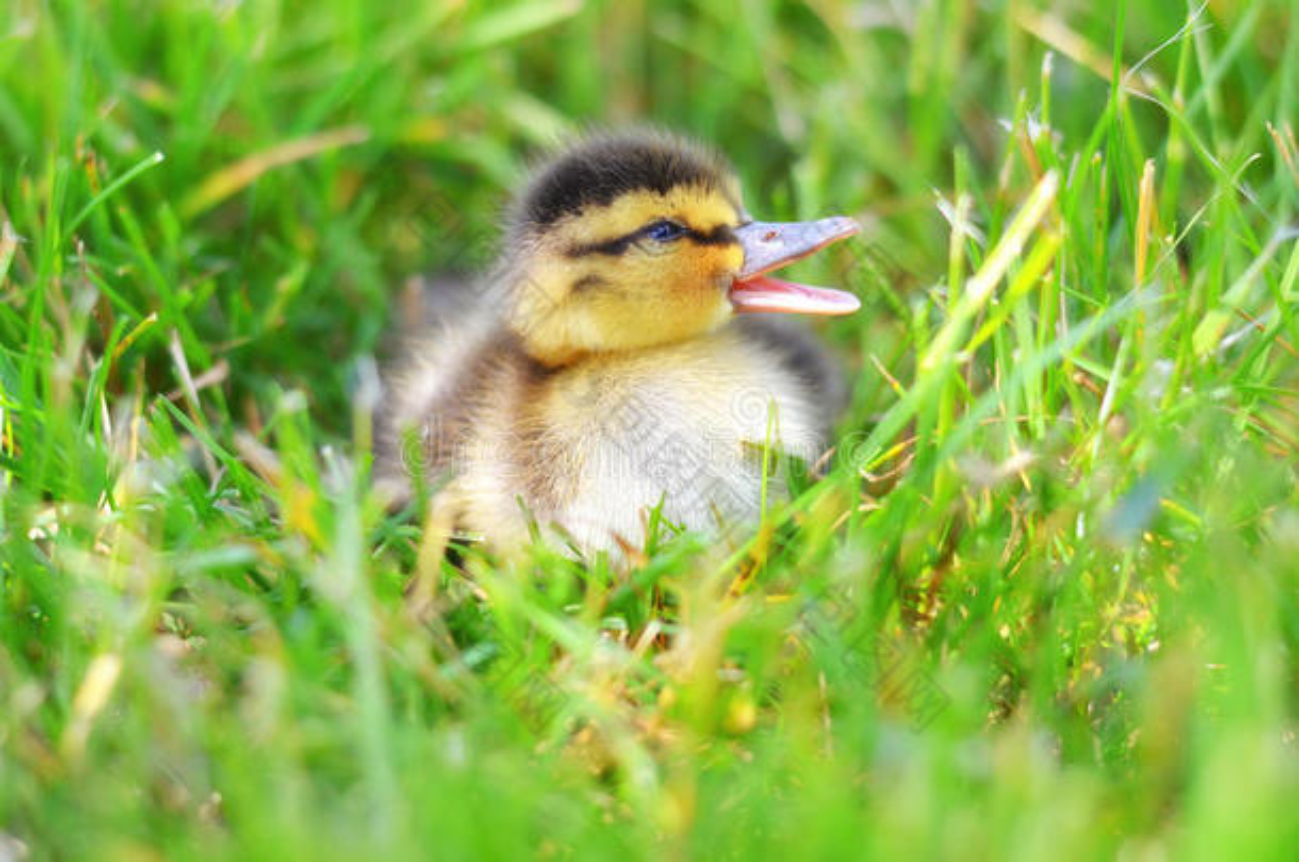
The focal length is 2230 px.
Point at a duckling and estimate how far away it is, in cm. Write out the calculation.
Pixel: (618, 358)
Edge pixels: (397, 494), (844, 218)
Apparent span = sqrt((844 - 397)**2 + (494 - 218)**2) = 525 px
Physical span ~ 7.6 cm
Distance from the camera = focal length * physical span / apparent span = 2230 * 7.6 / 525 = 32.3 cm
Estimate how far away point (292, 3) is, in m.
0.414
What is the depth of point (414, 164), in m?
0.419
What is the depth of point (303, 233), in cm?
38.4
